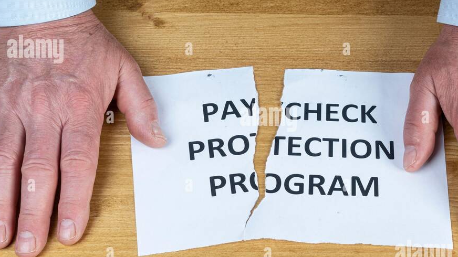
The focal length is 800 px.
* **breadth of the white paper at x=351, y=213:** 143 millimetres.
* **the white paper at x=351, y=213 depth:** 526 millimetres.
